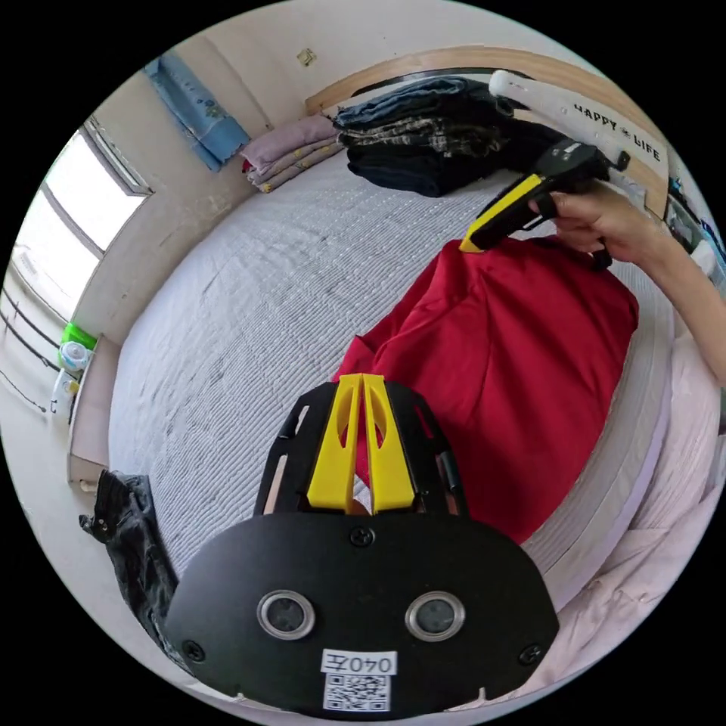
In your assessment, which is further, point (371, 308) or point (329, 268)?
point (329, 268)

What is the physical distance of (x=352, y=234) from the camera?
1.572 ft

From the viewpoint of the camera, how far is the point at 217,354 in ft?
1.497

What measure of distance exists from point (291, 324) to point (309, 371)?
127 mm

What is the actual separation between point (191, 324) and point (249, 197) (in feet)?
5.542

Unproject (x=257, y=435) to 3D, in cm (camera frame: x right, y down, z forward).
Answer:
(-17.6, 10.6, 31.3)

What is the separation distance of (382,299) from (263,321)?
27.2 centimetres

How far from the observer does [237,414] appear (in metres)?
0.349

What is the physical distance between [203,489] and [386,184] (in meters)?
0.971

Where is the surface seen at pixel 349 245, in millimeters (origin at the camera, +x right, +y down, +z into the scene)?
(-38, -298, 458)

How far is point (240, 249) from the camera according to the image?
746 millimetres

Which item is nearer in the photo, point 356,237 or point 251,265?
point 356,237

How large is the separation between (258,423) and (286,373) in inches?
3.81

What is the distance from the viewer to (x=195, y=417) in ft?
1.304

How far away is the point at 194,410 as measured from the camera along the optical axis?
408mm

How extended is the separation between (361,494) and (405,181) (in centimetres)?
75.0

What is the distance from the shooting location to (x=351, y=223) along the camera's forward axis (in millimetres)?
505

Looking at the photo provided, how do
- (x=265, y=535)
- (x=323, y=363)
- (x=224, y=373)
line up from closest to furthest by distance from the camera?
(x=265, y=535)
(x=323, y=363)
(x=224, y=373)

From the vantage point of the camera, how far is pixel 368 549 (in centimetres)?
4.3

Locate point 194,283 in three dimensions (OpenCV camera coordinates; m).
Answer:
(-0.868, -0.443, 0.823)

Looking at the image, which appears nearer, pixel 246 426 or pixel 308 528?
pixel 308 528

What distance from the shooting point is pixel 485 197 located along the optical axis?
0.391 metres

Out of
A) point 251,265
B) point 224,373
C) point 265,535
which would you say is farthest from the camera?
point 251,265
